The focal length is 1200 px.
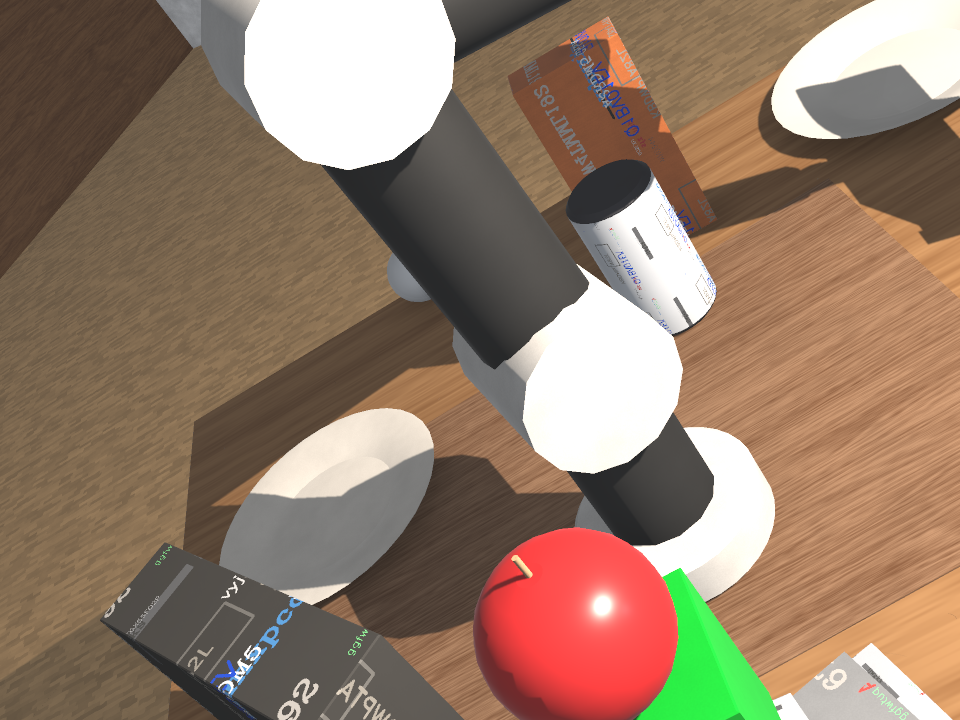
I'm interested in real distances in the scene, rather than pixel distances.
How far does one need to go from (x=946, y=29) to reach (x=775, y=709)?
0.673 meters

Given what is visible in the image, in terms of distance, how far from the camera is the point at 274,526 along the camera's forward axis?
0.969 metres

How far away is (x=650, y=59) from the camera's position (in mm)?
2767

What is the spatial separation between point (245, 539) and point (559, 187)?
1.717 metres

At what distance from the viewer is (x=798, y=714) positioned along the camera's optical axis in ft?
1.656

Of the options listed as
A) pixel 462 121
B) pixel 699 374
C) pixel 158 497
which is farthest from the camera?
pixel 158 497

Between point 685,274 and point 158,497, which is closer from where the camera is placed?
point 685,274

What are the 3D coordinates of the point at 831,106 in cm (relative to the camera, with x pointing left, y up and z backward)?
(-28.8, 20.7, -97.9)

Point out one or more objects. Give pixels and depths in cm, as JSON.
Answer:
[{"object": "can", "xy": [641, 244], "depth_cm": 82.6}]

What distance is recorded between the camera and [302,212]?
10.538 feet

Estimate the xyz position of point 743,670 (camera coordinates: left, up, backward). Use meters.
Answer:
(-0.105, -0.124, -0.478)

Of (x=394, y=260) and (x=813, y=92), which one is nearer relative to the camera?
(x=813, y=92)

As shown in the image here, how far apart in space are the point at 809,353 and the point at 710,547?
186 millimetres

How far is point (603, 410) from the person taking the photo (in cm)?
61.3

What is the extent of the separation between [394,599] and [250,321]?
2140 millimetres

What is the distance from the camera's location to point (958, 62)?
0.929 m

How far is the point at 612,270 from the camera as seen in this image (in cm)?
84.8

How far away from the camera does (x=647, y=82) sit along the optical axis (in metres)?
2.694
